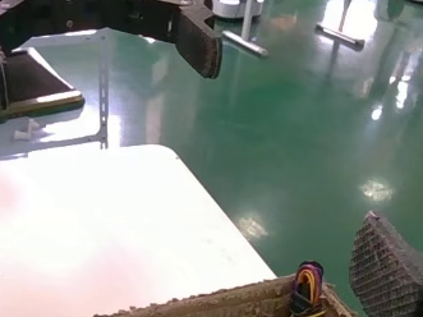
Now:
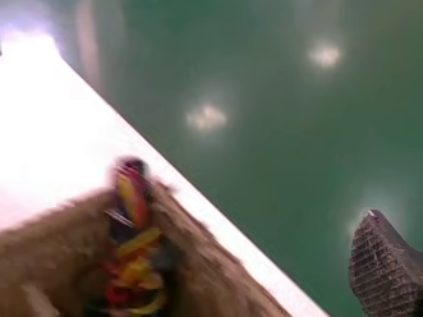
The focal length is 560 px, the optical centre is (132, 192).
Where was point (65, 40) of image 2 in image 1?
[149, 130]
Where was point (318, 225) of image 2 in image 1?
out of view
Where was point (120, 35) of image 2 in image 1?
[199, 135]
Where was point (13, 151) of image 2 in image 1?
[138, 225]
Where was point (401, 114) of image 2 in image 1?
out of view
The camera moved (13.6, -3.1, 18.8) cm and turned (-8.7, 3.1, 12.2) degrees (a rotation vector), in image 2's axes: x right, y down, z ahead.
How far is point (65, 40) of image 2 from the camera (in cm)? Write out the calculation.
Same point in image 1: (149, 130)
Lens distortion: small
Corrected for the turn = (149, 130) rotated by (8.7, -3.1, -12.2) degrees = (96, 43)
Disparity in x = 96 - 65 = 31 px
Pixels from centre = 96 - 132 = -36 px
Depth = (focal length · move right - pixels from centre · move ahead) / disparity = (560 · 13.6 - (-36) · 18.8) / 31 = (7616 - (-676.8)) / 31 = 8292.8 / 31 = 267.5 cm
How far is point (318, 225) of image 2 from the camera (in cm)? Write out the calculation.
Same point in image 1: out of view, so can't triangulate
Depth by eye ≈ 166.3 cm
